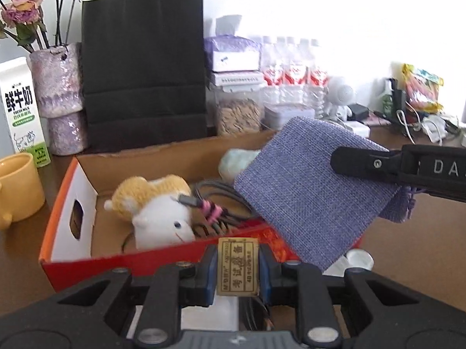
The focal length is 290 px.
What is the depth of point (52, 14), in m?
0.476
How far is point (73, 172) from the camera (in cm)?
33.7
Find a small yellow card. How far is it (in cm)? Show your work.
Pixel: (239, 267)
Edges: (237, 296), (238, 237)
Size in pixels = √((238 - 237)² + (296 - 237)²) = 59 px
Real size ≈ 2.6 cm
Distance = focal length · real size / size in pixels = 290 · 2.6 / 59 = 12.8 cm
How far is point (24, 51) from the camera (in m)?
0.510
